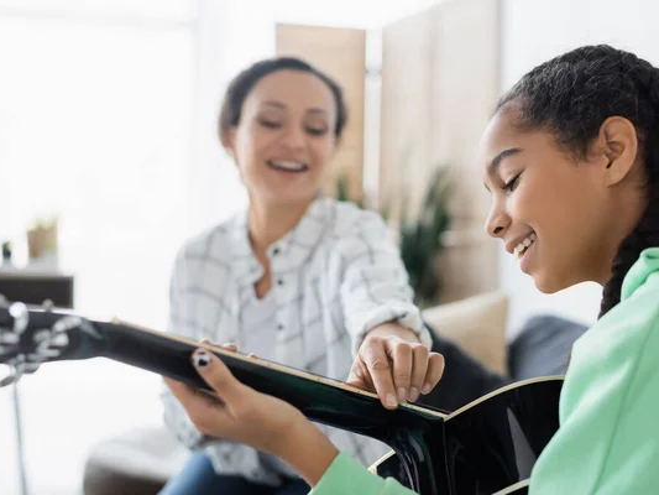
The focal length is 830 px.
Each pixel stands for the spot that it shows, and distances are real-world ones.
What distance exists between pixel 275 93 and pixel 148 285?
4165 mm

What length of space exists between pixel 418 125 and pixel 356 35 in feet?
2.53

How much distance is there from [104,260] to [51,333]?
4.96m

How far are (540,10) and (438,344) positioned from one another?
1.52 metres

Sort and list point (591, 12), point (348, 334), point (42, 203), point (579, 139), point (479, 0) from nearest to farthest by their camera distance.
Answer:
point (579, 139), point (348, 334), point (591, 12), point (479, 0), point (42, 203)

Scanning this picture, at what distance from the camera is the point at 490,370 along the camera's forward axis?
212 cm

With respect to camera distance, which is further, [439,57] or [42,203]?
[42,203]

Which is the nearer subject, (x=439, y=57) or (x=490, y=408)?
(x=490, y=408)

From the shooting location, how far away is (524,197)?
0.89 metres

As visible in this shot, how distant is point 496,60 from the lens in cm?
336

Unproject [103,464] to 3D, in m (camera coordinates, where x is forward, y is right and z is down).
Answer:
(2.40, -0.65, 0.62)

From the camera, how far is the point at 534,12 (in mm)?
3012

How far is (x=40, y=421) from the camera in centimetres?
442

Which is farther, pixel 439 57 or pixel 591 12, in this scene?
pixel 439 57

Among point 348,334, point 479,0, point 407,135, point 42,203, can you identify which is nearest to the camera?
point 348,334

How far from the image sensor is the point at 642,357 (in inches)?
27.0

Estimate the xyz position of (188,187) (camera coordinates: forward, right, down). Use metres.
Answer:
(5.74, -0.97, -0.41)

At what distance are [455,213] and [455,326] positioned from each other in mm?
1314

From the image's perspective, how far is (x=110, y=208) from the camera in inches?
219

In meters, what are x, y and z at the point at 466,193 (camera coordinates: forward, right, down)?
(3.69, 0.61, -0.24)

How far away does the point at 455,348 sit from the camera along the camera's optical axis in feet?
6.91

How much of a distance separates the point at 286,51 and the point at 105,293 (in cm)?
217

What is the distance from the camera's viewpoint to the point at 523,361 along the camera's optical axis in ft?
8.04
